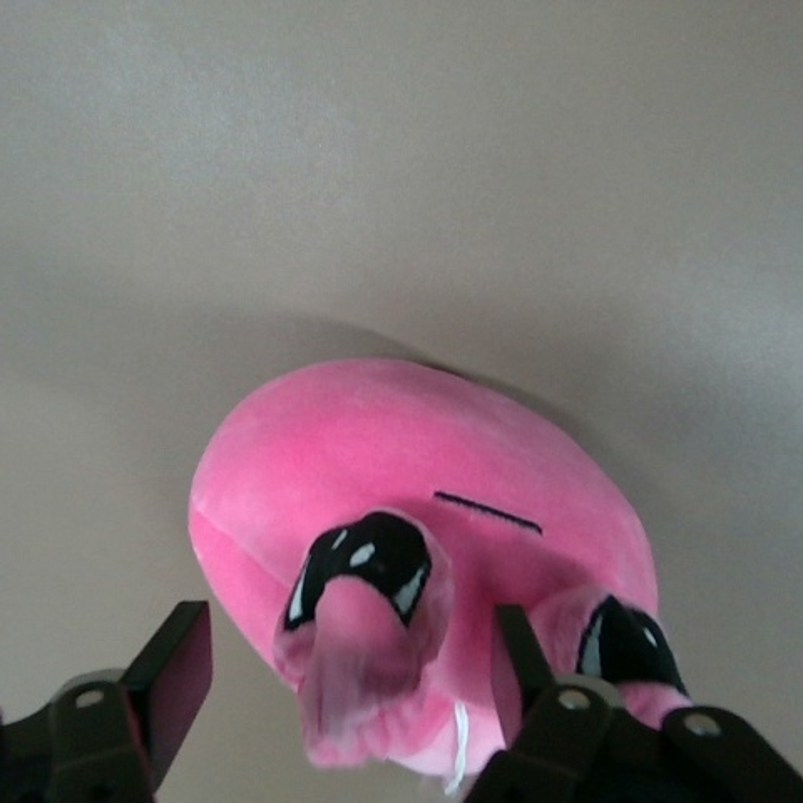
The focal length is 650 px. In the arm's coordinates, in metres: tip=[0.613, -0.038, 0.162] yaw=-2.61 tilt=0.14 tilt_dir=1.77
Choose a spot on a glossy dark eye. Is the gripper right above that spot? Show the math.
Glossy dark eye: pixel (363, 567)
Spot straight below the gripper: (349, 653)
Offset right in the image ≈ 0.005 m
Offset up in the image ≈ 0.027 m
Image right, in the arm's axes = (cos(yaw), sin(yaw)) = (cos(-2.61), sin(-2.61)) = (-0.862, -0.507)
Image up, in the arm's axes = (-sin(yaw), cos(yaw)) = (0.507, -0.862)
Move = offset right × image right + offset up × image up = 0.005 × (-0.862, -0.507) + 0.027 × (0.507, -0.862) = (0.009, -0.026) m
Target = tip + move = (0.613, -0.038) + (0.009, -0.026) = (0.622, -0.064) m
Distance to move = √(0.009² + (-0.026)²) = 0.028 m
Lined up (within 0.02 m)? 0.028 ≥ 0.02, so no
